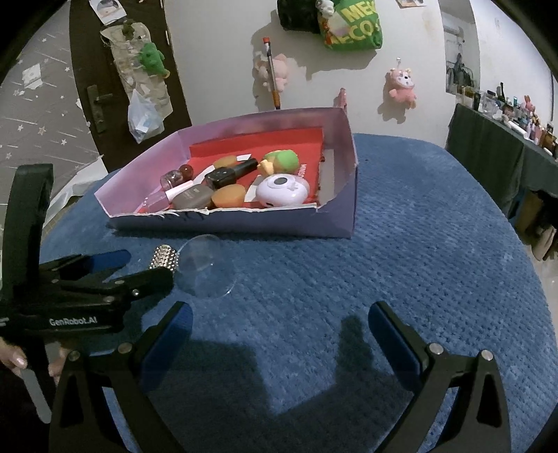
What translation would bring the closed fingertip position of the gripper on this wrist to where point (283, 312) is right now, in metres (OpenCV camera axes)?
(0.001, 0.010, 0.007)

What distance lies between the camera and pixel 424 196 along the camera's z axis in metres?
0.203

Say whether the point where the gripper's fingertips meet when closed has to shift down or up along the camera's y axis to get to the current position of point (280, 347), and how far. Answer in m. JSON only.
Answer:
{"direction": "down", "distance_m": 0.028}

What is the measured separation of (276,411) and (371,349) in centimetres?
6.6

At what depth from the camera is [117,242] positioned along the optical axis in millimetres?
229

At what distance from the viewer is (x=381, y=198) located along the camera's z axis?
0.209 meters

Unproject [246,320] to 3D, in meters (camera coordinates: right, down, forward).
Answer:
(-0.022, 0.053, 0.136)

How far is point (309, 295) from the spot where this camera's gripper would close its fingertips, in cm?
2.4

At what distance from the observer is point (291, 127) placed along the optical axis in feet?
1.023

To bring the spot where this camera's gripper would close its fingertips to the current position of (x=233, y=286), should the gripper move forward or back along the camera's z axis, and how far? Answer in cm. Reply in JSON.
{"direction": "forward", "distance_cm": 2.8}

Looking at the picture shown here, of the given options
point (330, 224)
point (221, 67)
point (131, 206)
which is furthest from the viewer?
point (221, 67)

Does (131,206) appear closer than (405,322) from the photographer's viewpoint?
No

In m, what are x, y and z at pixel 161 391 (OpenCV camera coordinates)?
(-0.079, 0.100, 0.100)

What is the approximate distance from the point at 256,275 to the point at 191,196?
5.24 inches

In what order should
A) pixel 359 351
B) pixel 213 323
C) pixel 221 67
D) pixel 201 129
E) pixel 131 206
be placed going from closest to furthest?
pixel 359 351 < pixel 213 323 < pixel 131 206 < pixel 201 129 < pixel 221 67

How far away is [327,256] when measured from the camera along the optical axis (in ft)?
0.540

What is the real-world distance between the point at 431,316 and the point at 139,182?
0.397 meters

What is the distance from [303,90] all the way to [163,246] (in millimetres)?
1286

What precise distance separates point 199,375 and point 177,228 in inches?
5.91

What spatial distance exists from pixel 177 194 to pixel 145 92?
1098mm

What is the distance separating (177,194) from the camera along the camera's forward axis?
259 millimetres

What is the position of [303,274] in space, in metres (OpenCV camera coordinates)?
(0.018, 0.024, 0.157)

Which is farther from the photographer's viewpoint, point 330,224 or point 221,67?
point 221,67

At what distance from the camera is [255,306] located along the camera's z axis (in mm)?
142

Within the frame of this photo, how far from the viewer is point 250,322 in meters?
0.134

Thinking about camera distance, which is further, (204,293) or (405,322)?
(204,293)

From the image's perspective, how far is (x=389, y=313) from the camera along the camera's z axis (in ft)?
0.294
